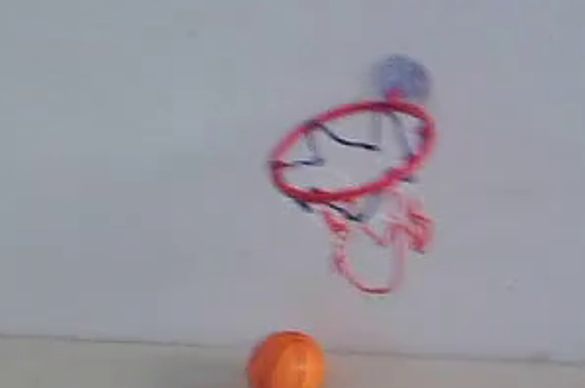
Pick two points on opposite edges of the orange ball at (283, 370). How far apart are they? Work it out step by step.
Physical span ≈ 6.0 cm
Opposite edges: (246, 370), (324, 370)
Span in pixels = 324 - 246 = 78 px
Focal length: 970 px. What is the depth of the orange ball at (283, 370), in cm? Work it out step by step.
Depth = focal length × physical span / span in pixels = 970 × 6.0 / 78 = 74.6 cm
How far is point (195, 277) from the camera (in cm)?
80.5
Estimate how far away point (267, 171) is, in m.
0.714
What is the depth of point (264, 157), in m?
0.711
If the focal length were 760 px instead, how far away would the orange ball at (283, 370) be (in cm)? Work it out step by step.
Depth = focal length × physical span / span in pixels = 760 × 6.0 / 78 = 58.5 cm
